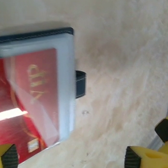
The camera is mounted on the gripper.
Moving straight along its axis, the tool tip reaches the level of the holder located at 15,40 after 5.6 cm.
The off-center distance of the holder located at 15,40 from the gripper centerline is 3.7 cm left.
